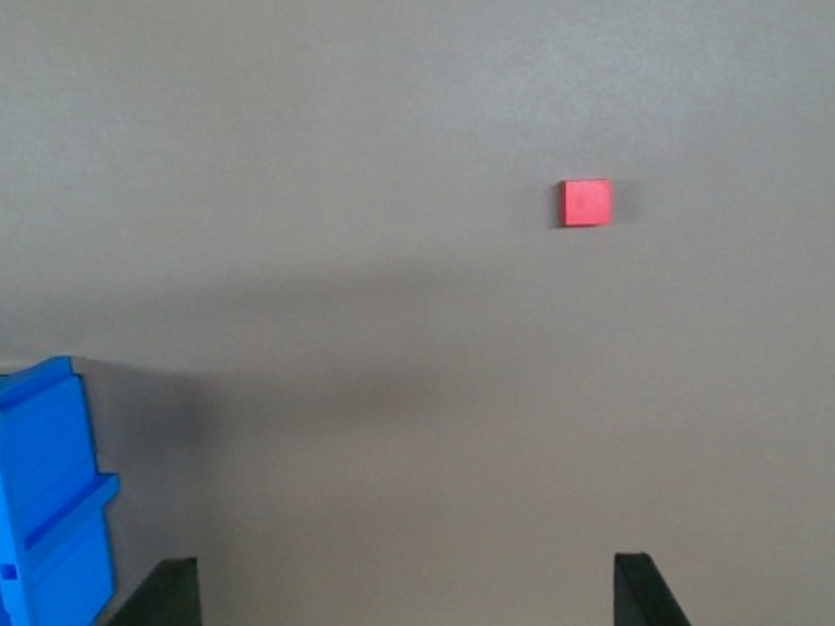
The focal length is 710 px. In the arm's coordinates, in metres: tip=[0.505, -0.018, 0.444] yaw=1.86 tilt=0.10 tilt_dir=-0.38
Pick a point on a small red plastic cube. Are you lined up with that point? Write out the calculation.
Small red plastic cube: pixel (588, 208)
Spot straight below the gripper: (469, 278)
Offset right in the picture ≈ 0.095 m
Offset up in the picture ≈ 0.060 m
Picture right, in the arm's axes = (cos(yaw), sin(yaw)) = (cos(1.86), sin(1.86)) = (-0.285, 0.958)
Picture up, in the arm's axes = (-sin(yaw), cos(yaw)) = (-0.958, -0.285)
Move = offset right · picture right + offset up · picture up = 0.095 · (-0.285, 0.958) + 0.060 · (-0.958, -0.285) = (-0.085, 0.074) m
Target = tip + move = (0.505, -0.018) + (-0.085, 0.074) = (0.420, 0.056) m
Length of the move = √((-0.085)² + 0.074²) = 0.113 m
Lined up (within 0.02 m)? 0.113 ≥ 0.02, so no
